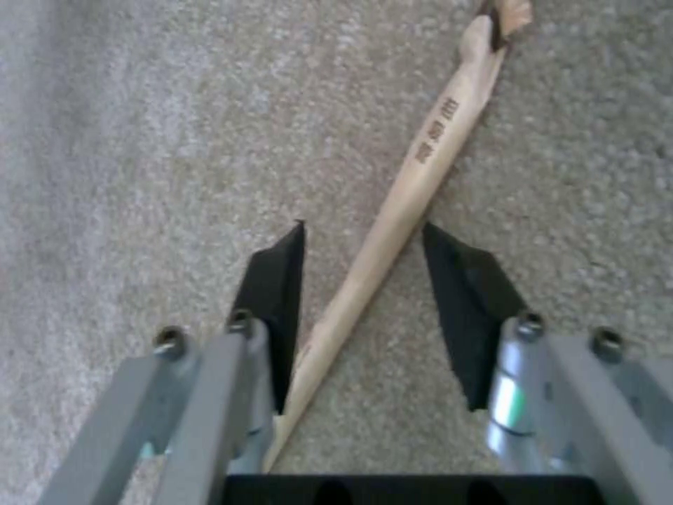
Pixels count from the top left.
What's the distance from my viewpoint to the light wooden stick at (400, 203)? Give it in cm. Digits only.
15.9
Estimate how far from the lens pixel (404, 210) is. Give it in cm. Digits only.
15.9
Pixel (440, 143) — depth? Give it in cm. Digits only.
15.4
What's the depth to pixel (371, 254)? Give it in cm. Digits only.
16.2
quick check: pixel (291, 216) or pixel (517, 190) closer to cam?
pixel (517, 190)
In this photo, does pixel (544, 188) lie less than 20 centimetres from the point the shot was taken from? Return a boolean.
True
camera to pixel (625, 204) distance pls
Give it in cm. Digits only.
13.8
